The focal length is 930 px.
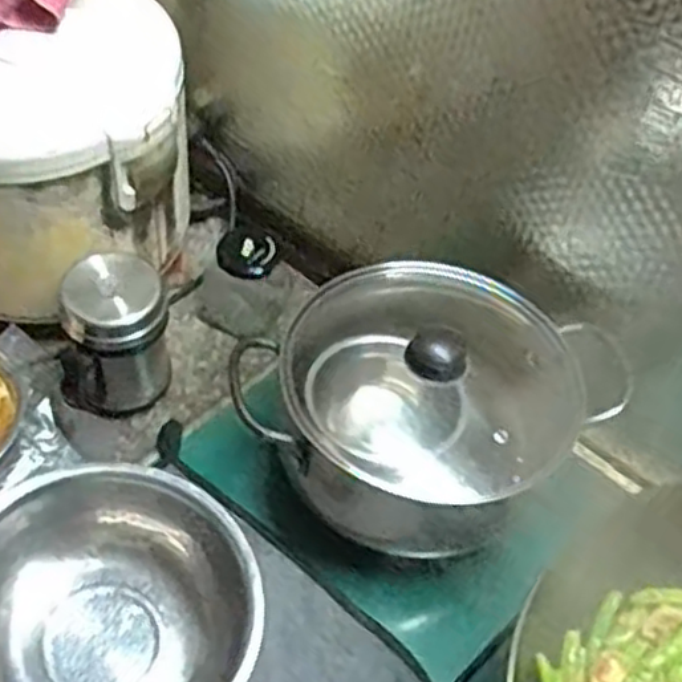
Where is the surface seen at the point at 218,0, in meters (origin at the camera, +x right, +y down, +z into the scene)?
(-0.118, -0.323, 0.903)

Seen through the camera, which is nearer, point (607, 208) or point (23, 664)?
point (23, 664)

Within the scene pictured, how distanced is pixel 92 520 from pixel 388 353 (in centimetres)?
27.5

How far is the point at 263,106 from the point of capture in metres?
0.93

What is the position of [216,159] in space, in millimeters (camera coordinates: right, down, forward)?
(-129, -186, 966)

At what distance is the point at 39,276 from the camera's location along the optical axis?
2.604 ft

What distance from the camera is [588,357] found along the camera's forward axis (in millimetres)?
752

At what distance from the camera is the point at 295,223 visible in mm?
989

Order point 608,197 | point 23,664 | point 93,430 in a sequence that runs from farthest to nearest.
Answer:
point 93,430
point 608,197
point 23,664

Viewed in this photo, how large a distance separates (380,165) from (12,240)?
33.2 centimetres

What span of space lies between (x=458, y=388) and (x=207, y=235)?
340 millimetres

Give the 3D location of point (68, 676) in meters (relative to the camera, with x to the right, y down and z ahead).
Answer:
(-0.194, 0.239, 0.638)

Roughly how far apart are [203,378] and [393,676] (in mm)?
326

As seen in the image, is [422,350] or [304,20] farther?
[304,20]

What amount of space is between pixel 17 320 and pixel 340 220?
32.9cm

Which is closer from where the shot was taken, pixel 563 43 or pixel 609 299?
pixel 563 43

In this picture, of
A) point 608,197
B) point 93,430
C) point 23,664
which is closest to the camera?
point 23,664

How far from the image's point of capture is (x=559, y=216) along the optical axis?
0.74 metres

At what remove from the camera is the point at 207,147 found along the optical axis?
96.1 cm

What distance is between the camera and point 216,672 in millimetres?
612

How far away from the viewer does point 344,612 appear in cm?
70.0

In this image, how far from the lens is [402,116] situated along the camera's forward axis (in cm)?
80.6

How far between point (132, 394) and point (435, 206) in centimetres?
30.9
